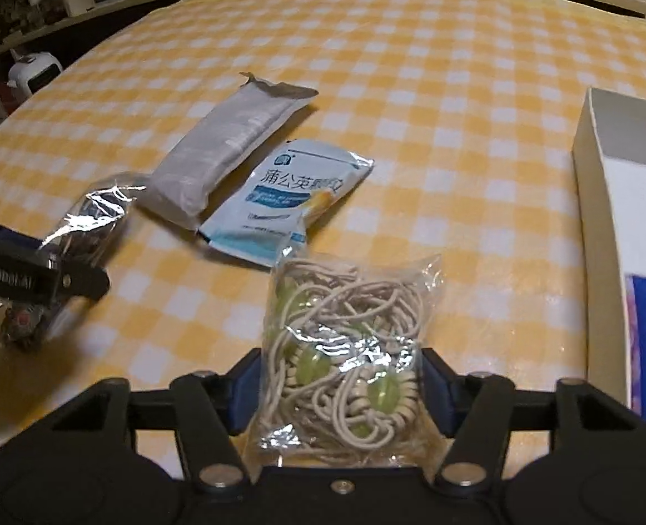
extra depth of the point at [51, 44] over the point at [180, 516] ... 69.8 centimetres
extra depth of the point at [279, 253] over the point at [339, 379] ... 8.9 centimetres
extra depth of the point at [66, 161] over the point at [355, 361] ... 17.6 centimetres
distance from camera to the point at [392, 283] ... 14.6 centimetres
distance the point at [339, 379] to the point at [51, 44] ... 107.4 centimetres
